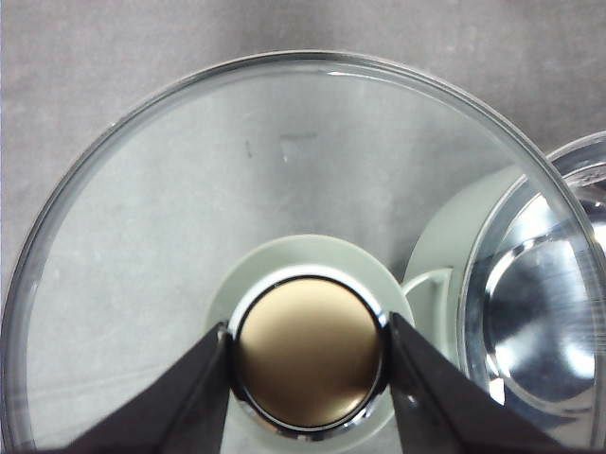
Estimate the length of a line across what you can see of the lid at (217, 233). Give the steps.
Actual size ≈ 21.3 cm
Edge pixels: (9, 291), (533, 146)
Size in pixels = √((533 − 9)² + (291 − 146)²) = 544 px
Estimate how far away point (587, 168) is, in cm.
25.3
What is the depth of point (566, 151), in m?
0.248
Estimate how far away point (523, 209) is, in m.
0.248
